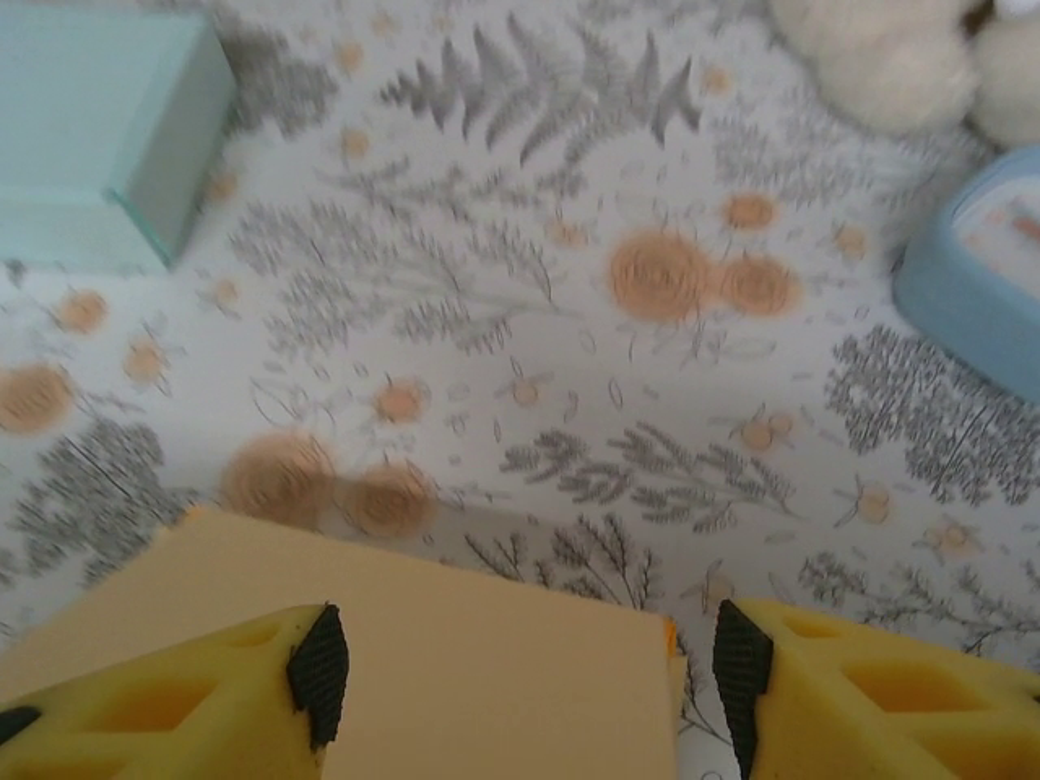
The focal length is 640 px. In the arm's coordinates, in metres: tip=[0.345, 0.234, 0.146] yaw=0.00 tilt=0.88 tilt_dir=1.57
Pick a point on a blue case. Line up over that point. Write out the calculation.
Blue case: pixel (959, 296)
Going straight down, the gripper lands at: (530, 654)
Error right in the image ≈ 0.162 m
Error up in the image ≈ 0.120 m
Image right, in the arm's axes = (cos(yaw), sin(yaw)) = (cos(0.00), sin(0.00)) = (1.000, 0.000)
Image up, in the arm's axes = (-sin(yaw), cos(yaw)) = (0.000, 1.000)
Move = error right · image right + error up · image up = 0.162 · (1.000, 0.000) + 0.120 · (0.000, 1.000) = (0.162, 0.120) m
Target = tip + move = (0.345, 0.234) + (0.162, 0.120) = (0.507, 0.354) m
Length of the move = √(0.162² + 0.120²) = 0.202 m
Lined up to begin with (within 0.02 m)? 0.202 ≥ 0.02, so no
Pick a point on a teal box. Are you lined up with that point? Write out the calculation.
Teal box: pixel (114, 96)
Going straight down, the gripper lands at: (530, 654)
Error right in the image ≈ -0.160 m
Error up in the image ≈ 0.205 m
Image right, in the arm's axes = (cos(yaw), sin(yaw)) = (cos(0.00), sin(0.00)) = (1.000, 0.000)
Image up, in the arm's axes = (-sin(yaw), cos(yaw)) = (0.000, 1.000)
Move = error right · image right + error up · image up = -0.160 · (1.000, 0.000) + 0.205 · (0.000, 1.000) = (-0.160, 0.205) m
Target = tip + move = (0.345, 0.234) + (-0.160, 0.205) = (0.185, 0.439) m
Length of the move = √((-0.160)² + 0.205²) = 0.260 m
Lined up (within 0.02 m)? 0.260 ≥ 0.02, so no
